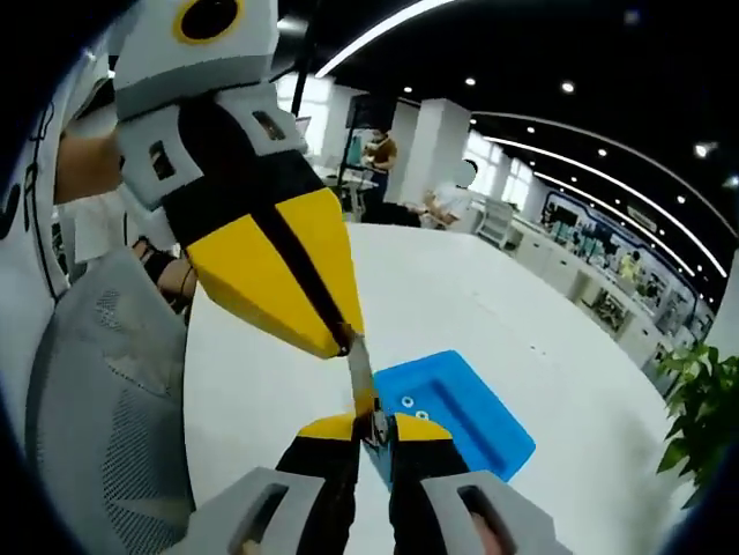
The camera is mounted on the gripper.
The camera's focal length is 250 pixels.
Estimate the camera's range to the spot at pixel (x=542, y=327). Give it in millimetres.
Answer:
approximately 509 mm
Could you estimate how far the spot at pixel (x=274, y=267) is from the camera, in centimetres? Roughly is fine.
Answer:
approximately 6 cm
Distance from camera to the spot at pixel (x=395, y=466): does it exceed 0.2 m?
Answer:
no
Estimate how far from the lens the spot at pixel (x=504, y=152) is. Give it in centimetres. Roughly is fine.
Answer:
approximately 407 cm
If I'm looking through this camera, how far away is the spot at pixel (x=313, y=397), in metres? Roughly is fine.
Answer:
approximately 0.25 m
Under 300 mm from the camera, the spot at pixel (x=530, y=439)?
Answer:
yes
